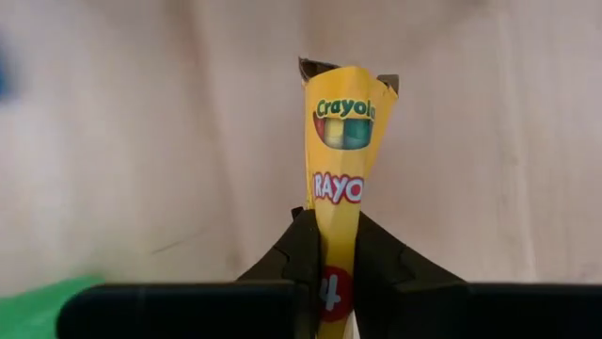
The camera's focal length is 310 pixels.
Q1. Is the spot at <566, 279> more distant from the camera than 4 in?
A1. yes

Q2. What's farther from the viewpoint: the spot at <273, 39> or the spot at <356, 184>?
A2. the spot at <273, 39>

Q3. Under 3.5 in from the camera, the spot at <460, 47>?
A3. no

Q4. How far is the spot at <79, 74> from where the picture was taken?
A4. 5.4 in

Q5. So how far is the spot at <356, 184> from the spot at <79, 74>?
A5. 5.4 in

